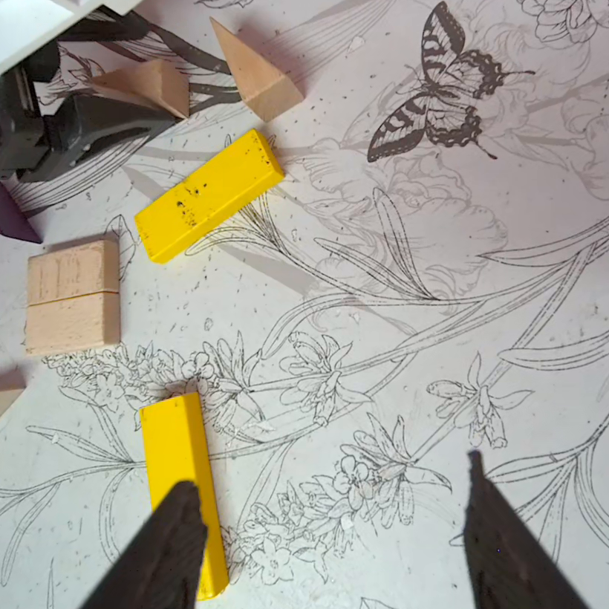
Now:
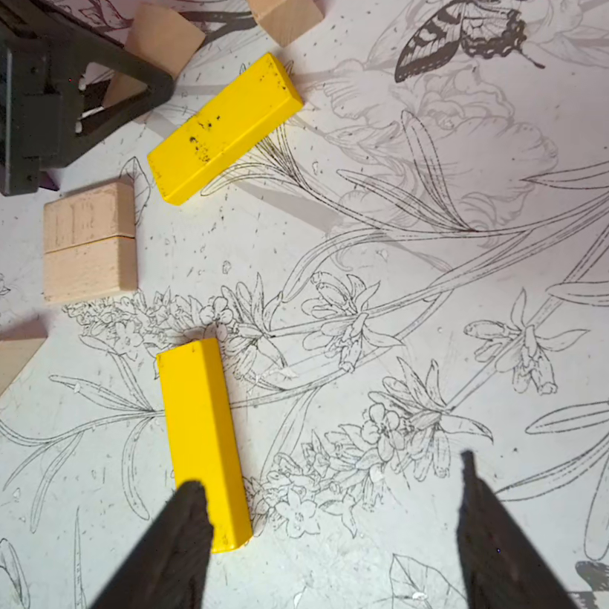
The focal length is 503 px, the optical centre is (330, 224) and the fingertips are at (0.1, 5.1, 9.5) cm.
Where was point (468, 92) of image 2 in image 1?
[431, 175]
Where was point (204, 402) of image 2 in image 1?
[186, 452]
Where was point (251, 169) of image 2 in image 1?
[233, 233]
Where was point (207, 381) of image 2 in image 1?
[189, 432]
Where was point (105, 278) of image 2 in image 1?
[90, 332]
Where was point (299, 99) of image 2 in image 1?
[281, 171]
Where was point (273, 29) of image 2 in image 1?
[258, 107]
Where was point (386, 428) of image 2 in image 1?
[356, 479]
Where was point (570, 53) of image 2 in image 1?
[518, 147]
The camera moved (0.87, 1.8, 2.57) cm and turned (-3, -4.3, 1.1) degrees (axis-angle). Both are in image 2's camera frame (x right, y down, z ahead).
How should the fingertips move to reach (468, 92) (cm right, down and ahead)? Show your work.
In image 1: (431, 175)
Lens distortion: small, but non-square pixels can throw off triangulation
Depth ≈ 23.2 cm
Right of the camera ≈ 6.4 cm
Down from the camera ≈ -5.7 cm
From the fingertips = (right, down, depth) - fingertips = (6.4, -5.7, 23.2) - (0.1, 5.1, 9.5) = (6.3, -10.8, 13.7) cm
Between the fingers? no
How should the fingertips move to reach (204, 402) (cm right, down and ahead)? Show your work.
In image 1: (186, 452)
Lens distortion: small
Without the rotation = (186, 452) rotated by (3, 4.3, -1.1) degrees = (233, 419)
Disparity in x = 233 - 204 = 29 px
Pixels from centre = 233 - 330 = -97 px
Depth = (focal length · move right - pixels from centre · move ahead) / disparity = (503 · 0.87 - (-97) · 2.57) / 29 = (437.61 - (-249.29)) / 29 = 686.9 / 29 = 23.7 cm
Right of the camera ≈ -6.0 cm
Down from the camera ≈ 7.8 cm
From the fingertips = (right, down, depth) - fingertips = (-6.0, 7.8, 23.7) - (0.1, 5.1, 9.5) = (-6.1, 2.7, 14.2) cm
Between the fingers? no
